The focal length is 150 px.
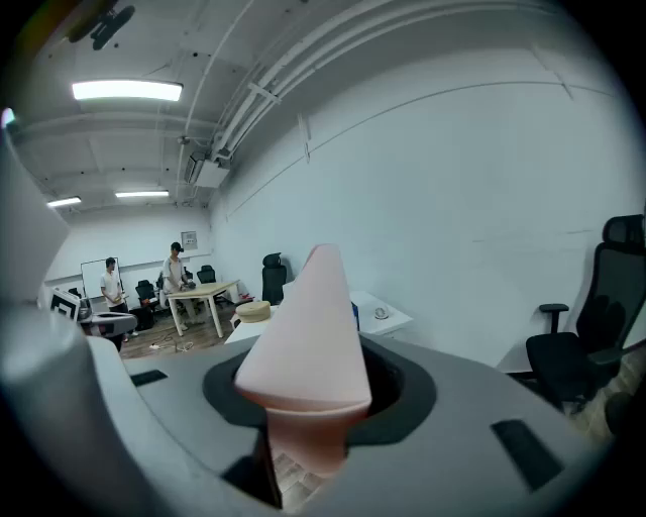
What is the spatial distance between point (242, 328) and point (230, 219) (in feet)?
9.57

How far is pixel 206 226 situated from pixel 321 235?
4.71 meters

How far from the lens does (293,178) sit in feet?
5.29

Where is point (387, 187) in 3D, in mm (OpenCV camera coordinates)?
(483, -506, 1015)

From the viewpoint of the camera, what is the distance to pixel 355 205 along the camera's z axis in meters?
1.20

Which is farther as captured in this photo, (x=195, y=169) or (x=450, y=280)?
(x=195, y=169)

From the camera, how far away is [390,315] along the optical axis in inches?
28.23

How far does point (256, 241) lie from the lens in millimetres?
2310

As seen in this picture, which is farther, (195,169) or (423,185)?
(195,169)

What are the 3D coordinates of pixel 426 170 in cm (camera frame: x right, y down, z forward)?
(70.2, -57.4, 81.9)

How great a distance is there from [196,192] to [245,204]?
2.32m

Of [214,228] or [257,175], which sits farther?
[214,228]

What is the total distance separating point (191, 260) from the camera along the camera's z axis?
3.87 m

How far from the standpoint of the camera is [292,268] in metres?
1.83

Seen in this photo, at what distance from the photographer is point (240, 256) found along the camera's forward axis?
2813 mm

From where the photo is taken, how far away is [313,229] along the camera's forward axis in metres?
1.52

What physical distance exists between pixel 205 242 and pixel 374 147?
527.3cm
